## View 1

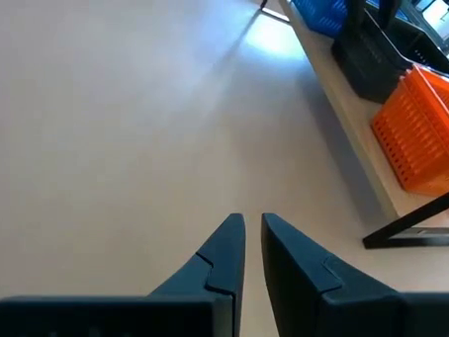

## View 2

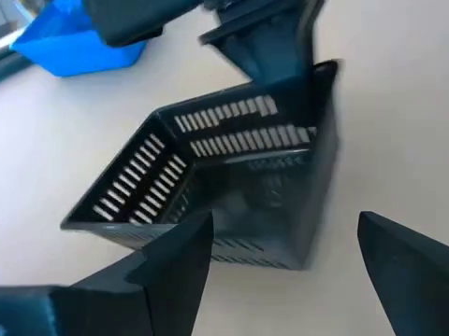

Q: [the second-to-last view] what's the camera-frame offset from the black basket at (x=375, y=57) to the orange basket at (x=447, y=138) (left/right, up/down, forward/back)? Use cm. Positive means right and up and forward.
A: [+2.3, -9.8, -8.2]
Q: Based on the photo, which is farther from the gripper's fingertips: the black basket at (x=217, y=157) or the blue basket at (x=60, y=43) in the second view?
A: blue basket
